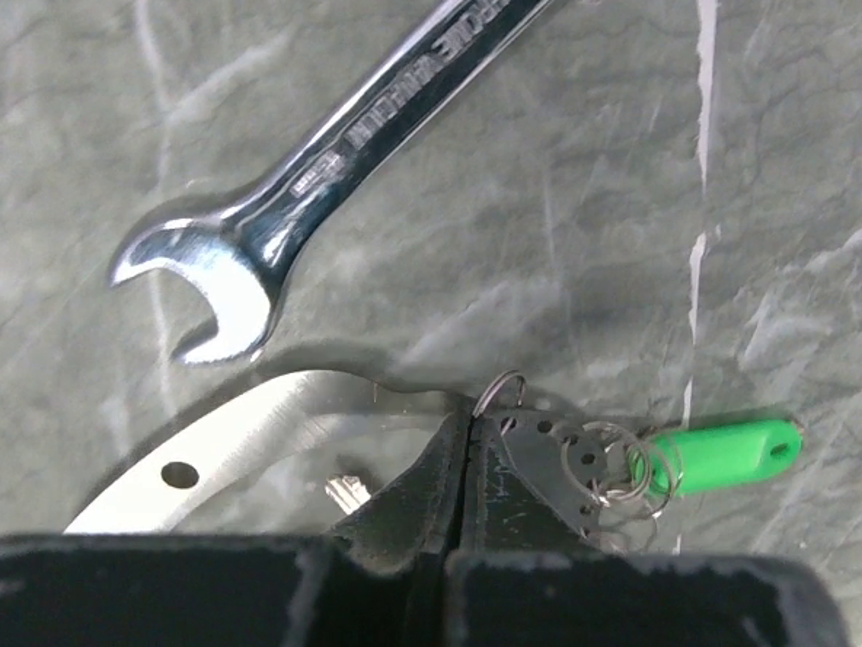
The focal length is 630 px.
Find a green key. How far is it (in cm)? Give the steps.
Location: (730, 455)
Opposite edges: (655, 466), (801, 447)
Span in the image = √((801 - 655)² + (466 - 447)²) = 147 px
True span ≈ 4.4 cm
Depth = focal length × true span / span in the image = 630 × 4.4 / 147 = 18.9 cm
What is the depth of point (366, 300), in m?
0.148
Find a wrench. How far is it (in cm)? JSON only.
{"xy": [229, 239], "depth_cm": 13.4}
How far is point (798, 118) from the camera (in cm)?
13.8
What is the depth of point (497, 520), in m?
0.084
